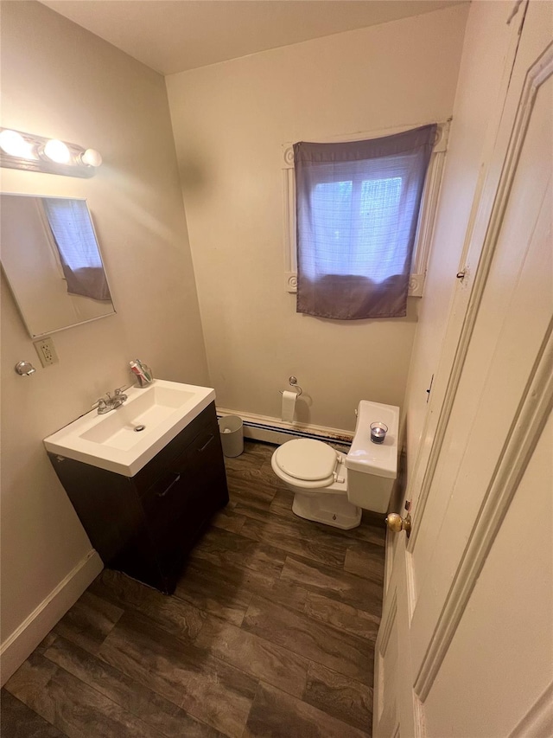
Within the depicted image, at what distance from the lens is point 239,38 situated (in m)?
1.36

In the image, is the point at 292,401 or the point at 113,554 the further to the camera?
the point at 292,401

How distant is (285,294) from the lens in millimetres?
1945

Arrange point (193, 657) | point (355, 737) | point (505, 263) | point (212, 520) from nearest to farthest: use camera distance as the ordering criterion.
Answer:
point (505, 263) → point (355, 737) → point (193, 657) → point (212, 520)

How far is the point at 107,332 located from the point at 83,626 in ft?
4.54

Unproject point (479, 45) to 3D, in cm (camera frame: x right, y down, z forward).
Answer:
(61, -97, 89)

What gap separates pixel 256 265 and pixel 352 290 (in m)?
0.65

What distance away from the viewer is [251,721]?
1.08m

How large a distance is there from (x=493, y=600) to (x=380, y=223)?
5.40ft

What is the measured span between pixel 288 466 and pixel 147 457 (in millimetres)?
774

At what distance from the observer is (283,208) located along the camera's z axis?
5.65 feet

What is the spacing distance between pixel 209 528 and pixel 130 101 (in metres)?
2.34

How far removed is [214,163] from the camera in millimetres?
1757

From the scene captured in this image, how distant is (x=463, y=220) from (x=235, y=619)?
1.80 metres

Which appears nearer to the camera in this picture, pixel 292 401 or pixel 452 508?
pixel 452 508

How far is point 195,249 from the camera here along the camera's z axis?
2.04 metres

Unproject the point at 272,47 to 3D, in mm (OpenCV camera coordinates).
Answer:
(-19, -1562, 1430)

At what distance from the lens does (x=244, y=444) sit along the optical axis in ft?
8.07

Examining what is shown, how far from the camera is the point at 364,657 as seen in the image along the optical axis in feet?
4.01

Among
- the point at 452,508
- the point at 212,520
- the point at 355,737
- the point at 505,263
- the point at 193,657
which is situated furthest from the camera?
the point at 212,520

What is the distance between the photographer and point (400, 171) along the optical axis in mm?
1441

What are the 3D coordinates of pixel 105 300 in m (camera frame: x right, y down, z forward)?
(-0.84, -0.34, 1.45)
